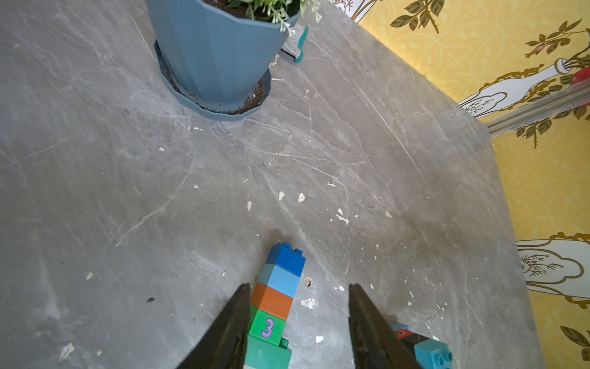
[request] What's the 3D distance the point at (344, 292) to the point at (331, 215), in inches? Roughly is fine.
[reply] Roughly 4 inches.
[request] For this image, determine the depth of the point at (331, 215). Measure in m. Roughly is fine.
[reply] Roughly 0.29 metres.
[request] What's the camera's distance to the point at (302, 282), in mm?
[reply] Roughly 244 millimetres.
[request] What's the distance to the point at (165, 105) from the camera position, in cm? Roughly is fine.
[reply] Roughly 23 centimetres.
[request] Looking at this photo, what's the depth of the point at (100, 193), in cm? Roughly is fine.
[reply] Roughly 18 centimetres.
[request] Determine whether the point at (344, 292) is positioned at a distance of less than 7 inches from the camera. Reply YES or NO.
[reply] NO.
